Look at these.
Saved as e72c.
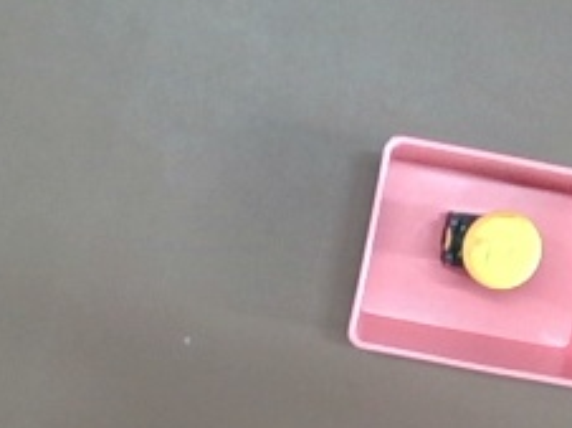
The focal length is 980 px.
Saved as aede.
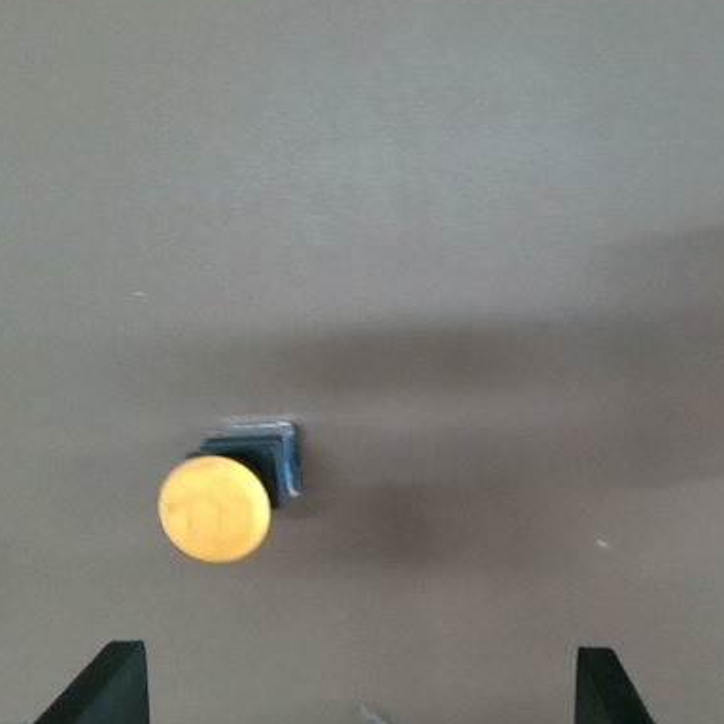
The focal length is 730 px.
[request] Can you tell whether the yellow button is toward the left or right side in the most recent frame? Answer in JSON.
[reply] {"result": "left"}
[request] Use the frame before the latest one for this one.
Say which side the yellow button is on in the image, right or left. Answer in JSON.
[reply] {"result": "right"}
